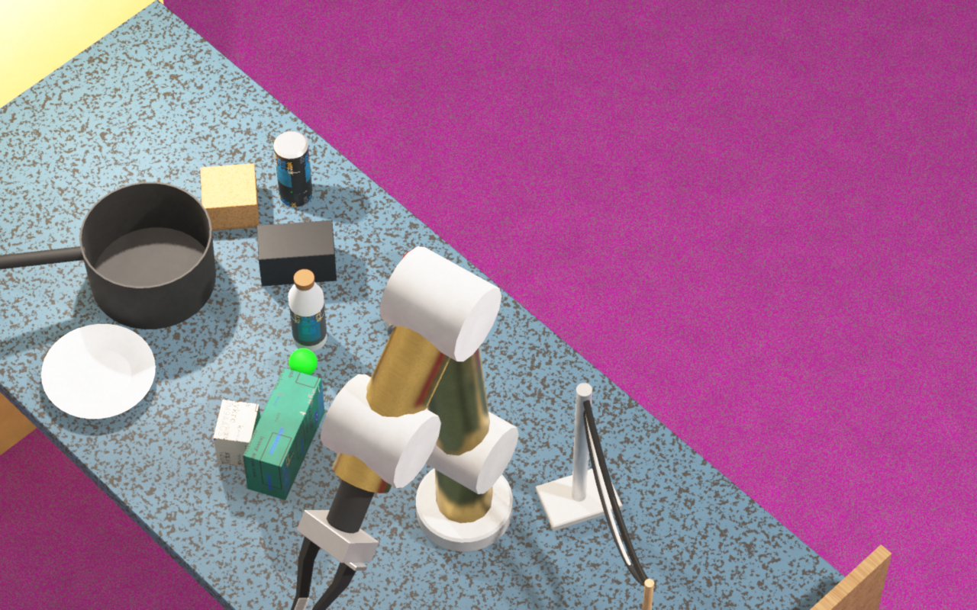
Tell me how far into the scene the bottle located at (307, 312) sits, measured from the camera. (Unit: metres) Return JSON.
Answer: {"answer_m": 4.10}
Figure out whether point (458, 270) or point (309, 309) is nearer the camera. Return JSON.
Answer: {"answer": "point (458, 270)"}
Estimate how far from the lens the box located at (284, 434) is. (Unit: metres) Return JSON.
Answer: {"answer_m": 3.99}
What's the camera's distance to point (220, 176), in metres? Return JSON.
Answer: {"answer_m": 4.30}
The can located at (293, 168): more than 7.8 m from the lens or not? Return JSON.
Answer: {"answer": false}
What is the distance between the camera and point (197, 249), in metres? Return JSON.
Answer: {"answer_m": 4.29}
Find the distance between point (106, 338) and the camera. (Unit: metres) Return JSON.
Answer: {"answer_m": 4.19}
